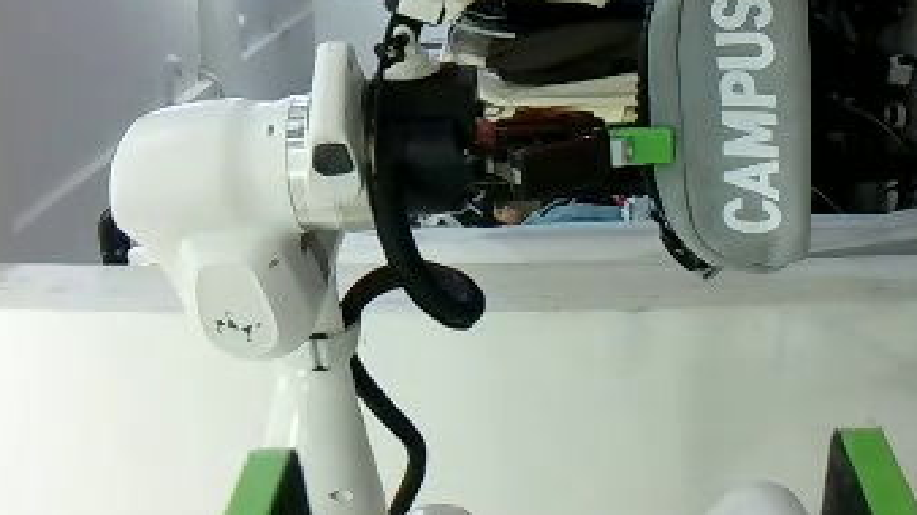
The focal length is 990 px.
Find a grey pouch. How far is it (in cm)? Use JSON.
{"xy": [728, 20], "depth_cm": 56.7}
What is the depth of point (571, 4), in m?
1.82
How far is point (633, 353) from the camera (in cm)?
195.3
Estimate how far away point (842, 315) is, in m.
1.95
